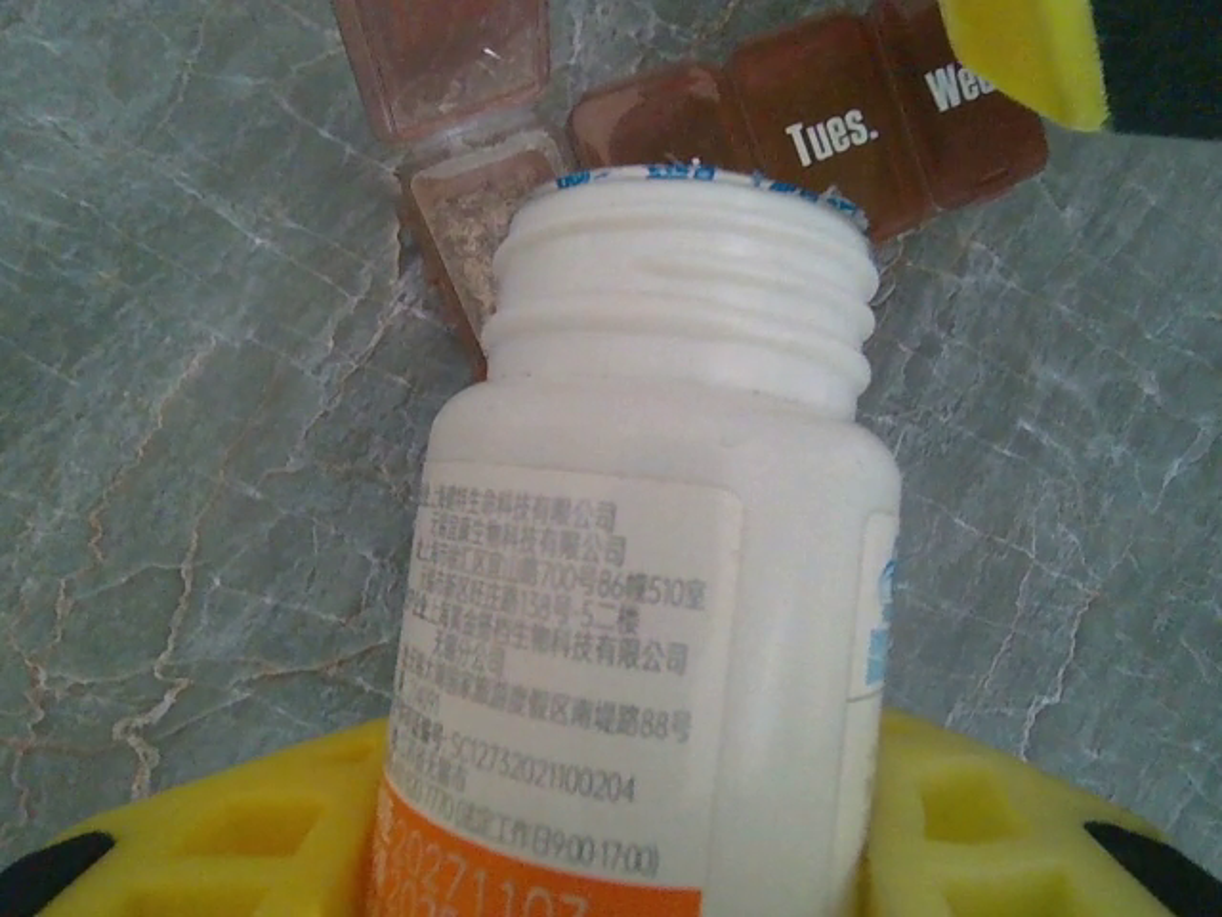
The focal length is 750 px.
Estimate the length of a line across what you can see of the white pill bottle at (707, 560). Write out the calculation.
Real size ≈ 4.0 cm
Opposite edges: (416, 528), (889, 580)
Apparent size = √((889 − 416)² + (580 − 528)²) = 476 px
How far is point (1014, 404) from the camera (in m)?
0.166
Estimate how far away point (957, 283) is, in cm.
16.1
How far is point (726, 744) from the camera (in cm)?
5.4
